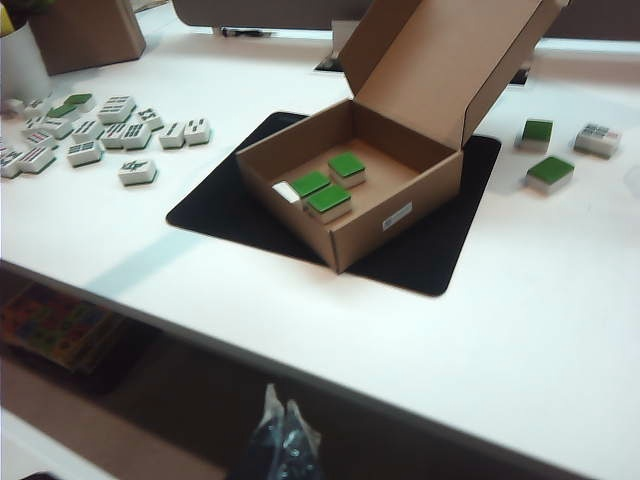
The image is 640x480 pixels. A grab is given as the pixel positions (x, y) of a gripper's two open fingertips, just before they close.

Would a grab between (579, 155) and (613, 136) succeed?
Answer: Yes

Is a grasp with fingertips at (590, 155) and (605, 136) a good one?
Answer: Yes

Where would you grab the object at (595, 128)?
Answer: [[563, 135], [634, 157]]

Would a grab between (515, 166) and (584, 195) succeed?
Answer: No

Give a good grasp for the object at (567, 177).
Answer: [[525, 197], [576, 167]]

